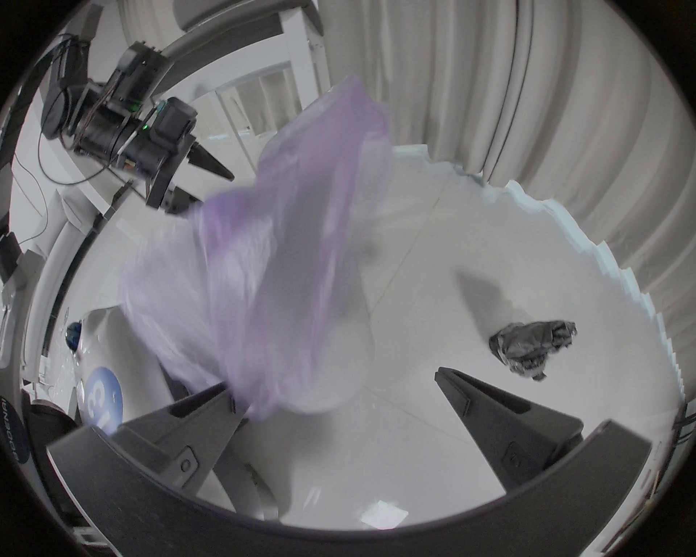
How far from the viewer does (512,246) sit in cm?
37.9

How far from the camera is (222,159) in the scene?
0.842 m

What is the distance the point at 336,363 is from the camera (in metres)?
0.312

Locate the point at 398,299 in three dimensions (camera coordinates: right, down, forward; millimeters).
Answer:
(98, 39, 355)

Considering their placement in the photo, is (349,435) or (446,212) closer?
(349,435)

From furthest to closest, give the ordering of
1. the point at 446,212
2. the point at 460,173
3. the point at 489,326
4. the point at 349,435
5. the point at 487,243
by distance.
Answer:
the point at 460,173 > the point at 446,212 > the point at 487,243 > the point at 489,326 > the point at 349,435

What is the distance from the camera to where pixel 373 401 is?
0.905 ft

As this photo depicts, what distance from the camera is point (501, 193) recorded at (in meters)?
0.474

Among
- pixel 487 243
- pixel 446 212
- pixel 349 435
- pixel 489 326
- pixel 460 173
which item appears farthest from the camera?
pixel 460 173

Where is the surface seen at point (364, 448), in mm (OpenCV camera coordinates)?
(27, 272, 239)

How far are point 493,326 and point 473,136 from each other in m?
0.509

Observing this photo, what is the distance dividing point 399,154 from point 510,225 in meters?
0.457

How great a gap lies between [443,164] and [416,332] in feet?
1.979

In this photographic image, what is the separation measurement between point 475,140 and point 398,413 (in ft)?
2.245

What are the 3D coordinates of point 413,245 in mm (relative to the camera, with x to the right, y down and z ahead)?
(149, -76, 409)

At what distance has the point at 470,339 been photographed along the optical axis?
29.9 cm

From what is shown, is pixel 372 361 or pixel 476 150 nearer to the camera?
pixel 372 361

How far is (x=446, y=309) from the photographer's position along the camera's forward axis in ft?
1.092

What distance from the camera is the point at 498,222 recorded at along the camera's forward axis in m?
0.418

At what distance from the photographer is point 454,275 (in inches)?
14.31

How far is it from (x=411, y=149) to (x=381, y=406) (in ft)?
2.649

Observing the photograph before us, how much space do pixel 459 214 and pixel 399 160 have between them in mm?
315

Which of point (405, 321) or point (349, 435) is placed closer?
point (349, 435)
